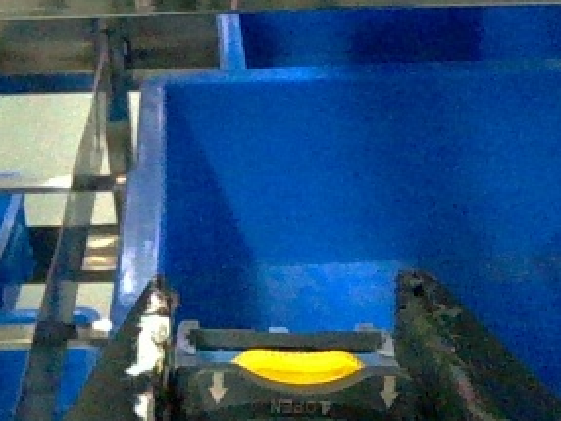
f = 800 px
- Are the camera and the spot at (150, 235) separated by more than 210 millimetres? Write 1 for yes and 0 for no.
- 1
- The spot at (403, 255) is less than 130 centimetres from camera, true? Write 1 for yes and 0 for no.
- 1
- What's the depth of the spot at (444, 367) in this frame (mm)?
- Looks like 83 millimetres.
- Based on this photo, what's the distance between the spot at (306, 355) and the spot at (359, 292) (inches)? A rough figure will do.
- roughly 21 inches
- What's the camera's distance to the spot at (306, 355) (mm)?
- 94 millimetres from the camera.
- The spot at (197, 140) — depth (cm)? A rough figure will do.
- Estimated at 56 centimetres.
